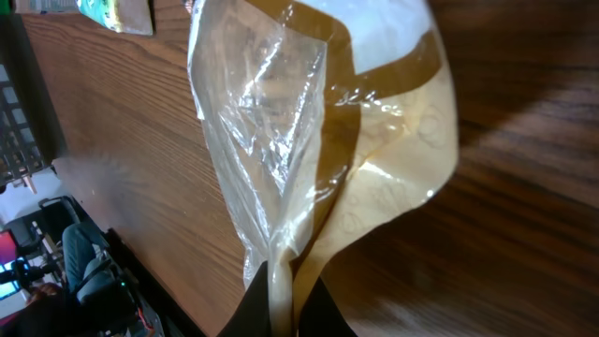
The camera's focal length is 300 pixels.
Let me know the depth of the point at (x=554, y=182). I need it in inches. It's roughly 3.7 in from the lens.
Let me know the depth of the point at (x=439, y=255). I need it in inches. It's roughly 5.1 in from the lens.
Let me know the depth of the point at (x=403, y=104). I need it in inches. It's roughly 4.2 in from the lens.
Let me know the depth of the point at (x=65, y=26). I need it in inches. It's roughly 14.1 in from the lens.
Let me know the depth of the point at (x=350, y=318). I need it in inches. It's roughly 7.2 in from the lens.
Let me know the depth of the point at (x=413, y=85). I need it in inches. It's roughly 4.1 in from the lens.
